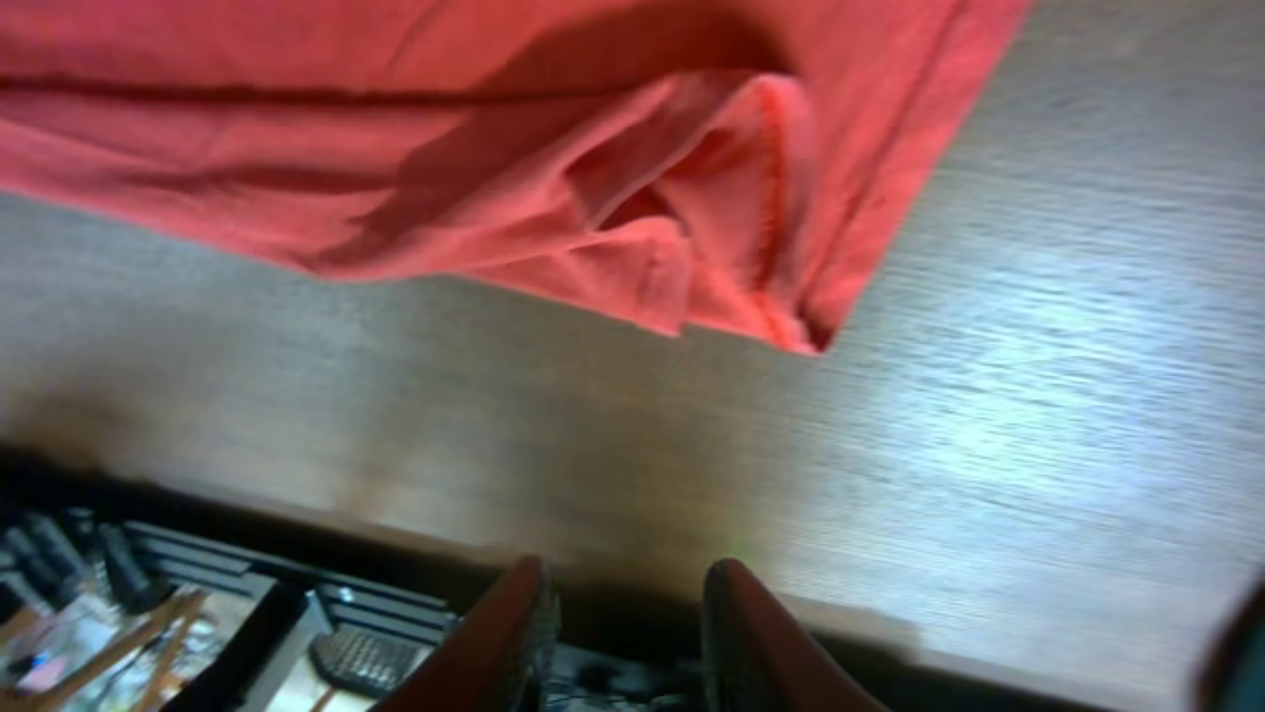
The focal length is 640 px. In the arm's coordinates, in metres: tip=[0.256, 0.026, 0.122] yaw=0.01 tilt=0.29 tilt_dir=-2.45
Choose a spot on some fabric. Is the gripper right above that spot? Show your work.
Fabric: at (643, 159)
Where the gripper would land: (720, 250)
Offset right in the image ≈ -0.022 m
Offset up in the image ≈ 0.029 m
Image right, in the arm's axes = (cos(yaw), sin(yaw)) = (cos(0.01), sin(0.01)) = (1.000, 0.010)
Image up, in the arm's axes = (-sin(yaw), cos(yaw)) = (-0.010, 1.000)
Move = offset right × image right + offset up × image up = -0.022 × (1.000, 0.010) + 0.029 × (-0.010, 1.000) = (-0.022, 0.029) m
Goal = tip + move = (0.256, 0.026) + (-0.022, 0.029) = (0.234, 0.055) m
Distance to move = √((-0.022)² + 0.029²) = 0.036 m
Lined up (within 0.02 m)? 0.036 ≥ 0.02, so no
